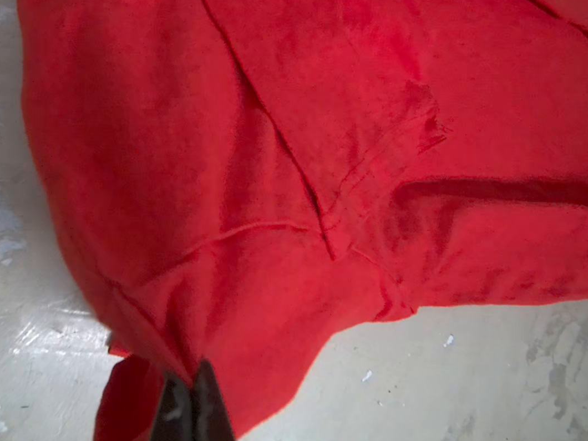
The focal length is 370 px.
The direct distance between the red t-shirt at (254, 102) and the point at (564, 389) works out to 399 millimeters.
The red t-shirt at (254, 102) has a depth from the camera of 189 millimeters.
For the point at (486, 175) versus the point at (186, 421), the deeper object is the point at (486, 175).
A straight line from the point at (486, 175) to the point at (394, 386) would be 161 millimeters long.
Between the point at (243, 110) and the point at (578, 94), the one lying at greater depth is the point at (578, 94).
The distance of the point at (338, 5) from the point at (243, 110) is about 89 millimeters.
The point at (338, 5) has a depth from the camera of 218 millimeters.
